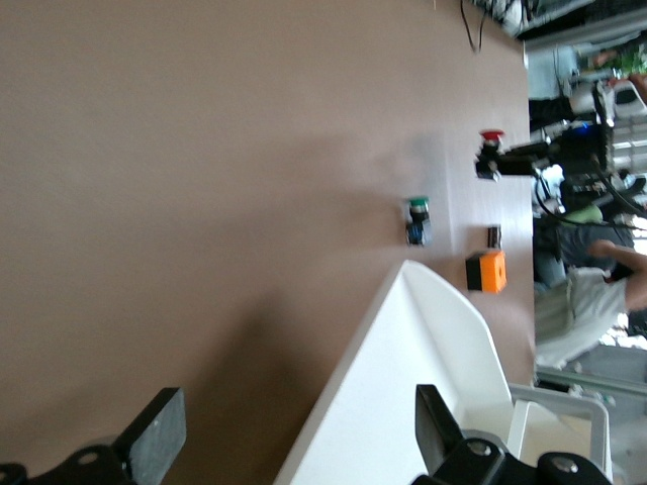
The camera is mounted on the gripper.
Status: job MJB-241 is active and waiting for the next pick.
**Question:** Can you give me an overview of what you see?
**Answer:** The view is turned on its side and shows a tabletop with a white bin, a two-tone block and a small bottle-like item with a green top. Dark gripper parts show at the edge of the view. Beyond the table there are people and some black equipment with cables.

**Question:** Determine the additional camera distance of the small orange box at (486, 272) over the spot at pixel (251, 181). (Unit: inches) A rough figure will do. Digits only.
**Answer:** 19

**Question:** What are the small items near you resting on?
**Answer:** They are resting on a smooth brown tabletop.

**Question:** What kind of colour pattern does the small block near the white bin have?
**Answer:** Two-tone, orange and black

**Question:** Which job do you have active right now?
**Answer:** The active job is MJB-241.

